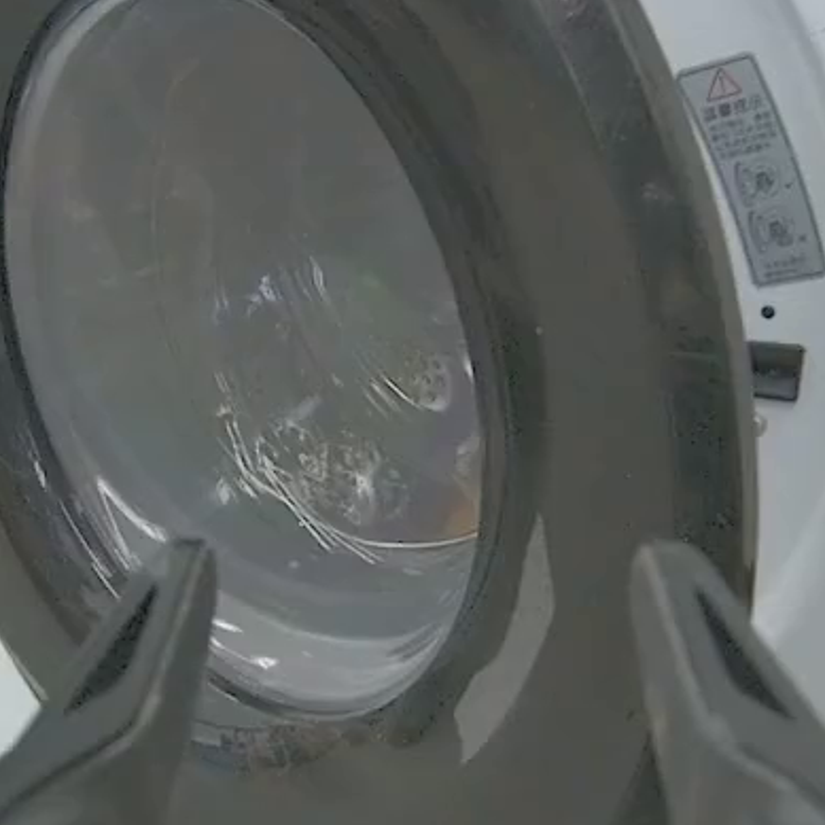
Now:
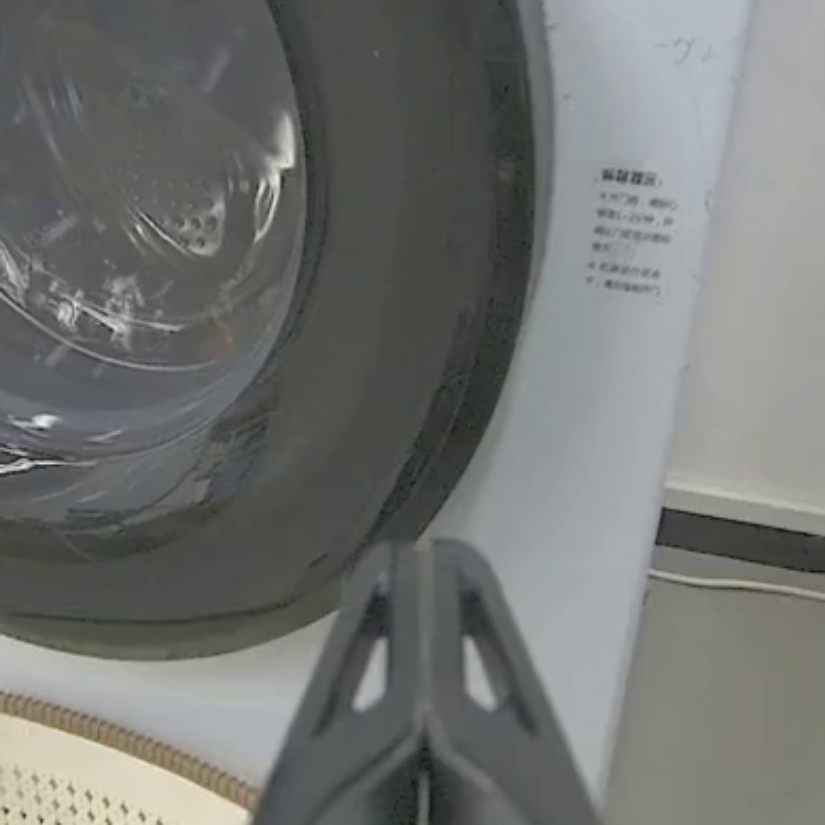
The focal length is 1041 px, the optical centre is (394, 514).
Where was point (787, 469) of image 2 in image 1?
out of view
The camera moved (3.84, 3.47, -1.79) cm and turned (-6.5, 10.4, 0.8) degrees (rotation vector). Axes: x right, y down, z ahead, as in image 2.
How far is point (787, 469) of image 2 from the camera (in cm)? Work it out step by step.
In image 1: out of view, so can't triangulate
Estimated depth ≈ 98.7 cm
